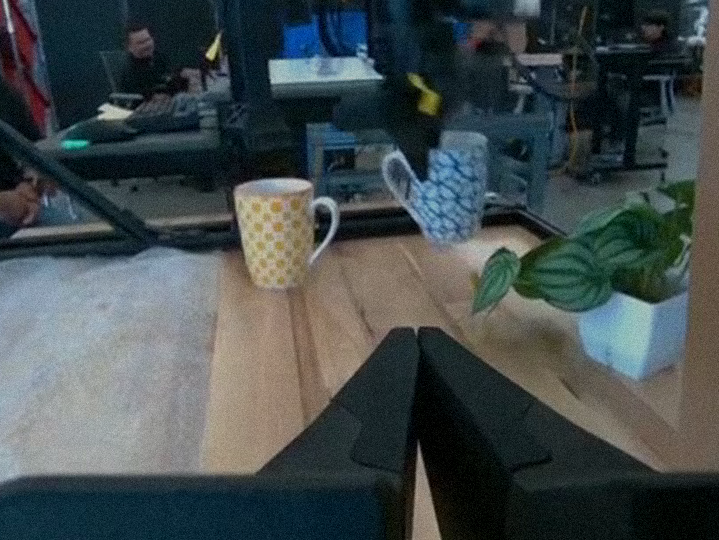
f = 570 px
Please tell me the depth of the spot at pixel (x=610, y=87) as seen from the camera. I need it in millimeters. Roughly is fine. 3526 mm
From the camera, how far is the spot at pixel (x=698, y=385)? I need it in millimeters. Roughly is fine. 225 mm
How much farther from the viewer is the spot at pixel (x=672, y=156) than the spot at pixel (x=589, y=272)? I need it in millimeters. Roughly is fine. 3147 mm
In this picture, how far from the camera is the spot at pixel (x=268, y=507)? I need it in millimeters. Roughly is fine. 34 mm
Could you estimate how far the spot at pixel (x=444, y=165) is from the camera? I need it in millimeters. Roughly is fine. 545 mm
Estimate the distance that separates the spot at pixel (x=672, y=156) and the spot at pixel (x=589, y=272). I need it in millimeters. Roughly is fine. 3711 mm
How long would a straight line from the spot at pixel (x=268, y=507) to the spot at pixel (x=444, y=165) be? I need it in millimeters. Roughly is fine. 531 mm
